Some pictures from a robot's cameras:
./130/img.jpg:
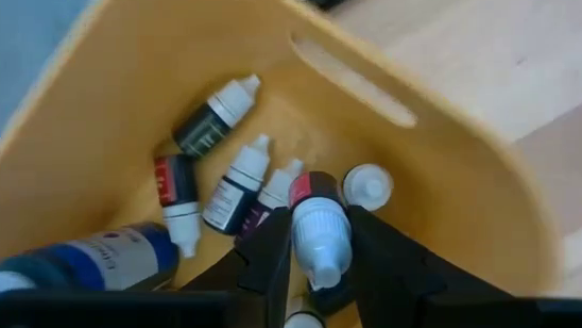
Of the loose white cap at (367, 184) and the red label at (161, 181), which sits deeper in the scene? red label
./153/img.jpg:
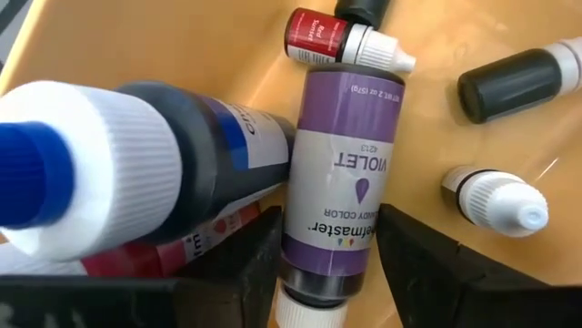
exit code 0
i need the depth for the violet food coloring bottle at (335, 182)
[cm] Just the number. 9
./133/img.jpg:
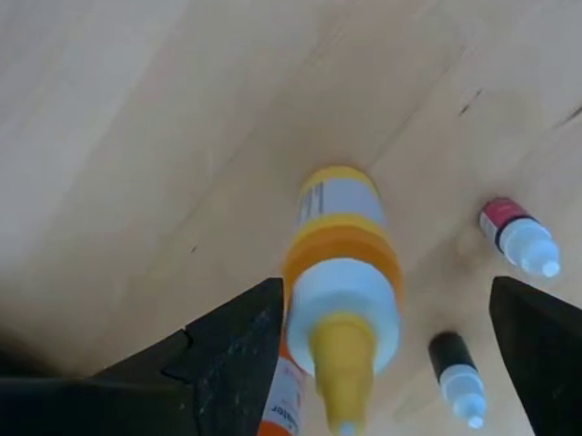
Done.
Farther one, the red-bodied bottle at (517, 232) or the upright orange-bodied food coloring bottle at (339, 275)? red-bodied bottle
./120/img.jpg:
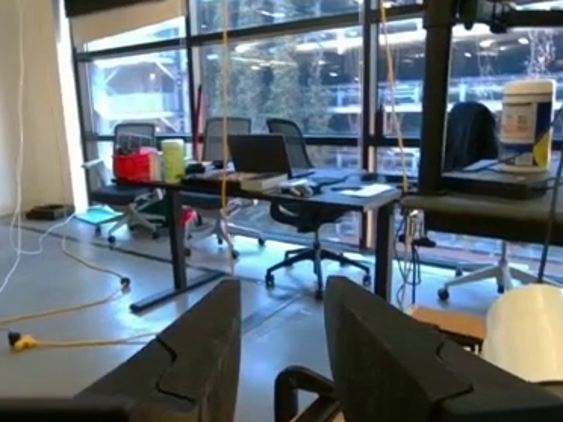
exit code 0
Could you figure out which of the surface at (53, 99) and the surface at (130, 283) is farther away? surface at (53, 99)
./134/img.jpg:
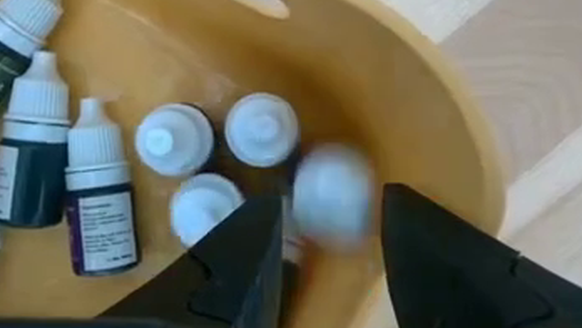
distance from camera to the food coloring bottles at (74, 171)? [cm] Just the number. 14
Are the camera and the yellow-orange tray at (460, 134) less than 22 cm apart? Yes.
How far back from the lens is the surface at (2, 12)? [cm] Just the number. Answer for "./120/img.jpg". 434
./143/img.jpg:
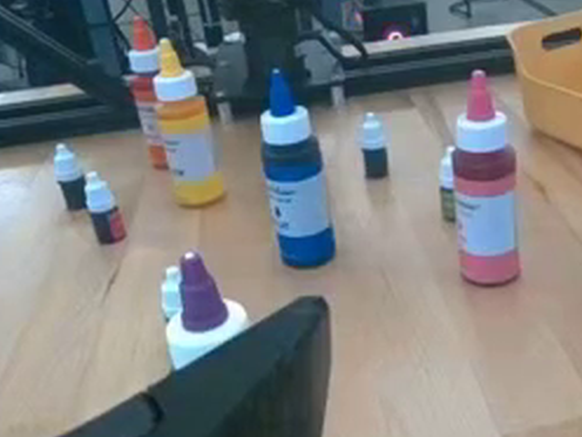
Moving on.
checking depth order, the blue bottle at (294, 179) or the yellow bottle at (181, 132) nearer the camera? blue bottle
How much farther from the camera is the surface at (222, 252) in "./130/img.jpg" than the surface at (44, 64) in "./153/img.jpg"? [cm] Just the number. 9
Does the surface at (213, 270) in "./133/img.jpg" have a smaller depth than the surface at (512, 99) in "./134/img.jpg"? No.
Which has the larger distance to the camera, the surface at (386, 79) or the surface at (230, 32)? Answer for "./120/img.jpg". surface at (230, 32)
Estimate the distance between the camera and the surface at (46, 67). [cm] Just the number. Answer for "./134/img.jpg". 14
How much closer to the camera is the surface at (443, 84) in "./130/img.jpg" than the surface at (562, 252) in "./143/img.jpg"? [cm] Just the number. 26
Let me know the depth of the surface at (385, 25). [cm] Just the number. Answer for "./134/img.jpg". 9
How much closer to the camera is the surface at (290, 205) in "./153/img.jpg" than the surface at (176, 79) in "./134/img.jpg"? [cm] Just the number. 6
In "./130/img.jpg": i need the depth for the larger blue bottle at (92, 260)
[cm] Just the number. 11
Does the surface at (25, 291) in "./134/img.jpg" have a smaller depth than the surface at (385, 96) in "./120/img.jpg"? Yes.
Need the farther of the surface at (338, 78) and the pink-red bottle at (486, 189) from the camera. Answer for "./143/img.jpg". surface at (338, 78)
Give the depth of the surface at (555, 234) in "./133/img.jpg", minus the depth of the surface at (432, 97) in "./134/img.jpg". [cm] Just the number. 9
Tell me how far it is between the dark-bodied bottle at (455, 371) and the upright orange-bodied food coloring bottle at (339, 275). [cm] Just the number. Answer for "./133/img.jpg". 12
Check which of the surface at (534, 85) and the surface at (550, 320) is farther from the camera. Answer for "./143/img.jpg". surface at (534, 85)
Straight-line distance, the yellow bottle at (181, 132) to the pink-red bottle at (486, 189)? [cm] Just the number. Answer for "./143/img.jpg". 24
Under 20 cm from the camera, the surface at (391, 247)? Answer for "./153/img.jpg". Yes.
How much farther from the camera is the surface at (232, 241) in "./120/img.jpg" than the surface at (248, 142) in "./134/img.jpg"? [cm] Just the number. 384
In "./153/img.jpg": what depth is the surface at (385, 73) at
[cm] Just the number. 9
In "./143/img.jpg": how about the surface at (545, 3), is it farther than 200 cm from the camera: Yes.
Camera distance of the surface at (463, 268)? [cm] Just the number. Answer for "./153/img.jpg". 6
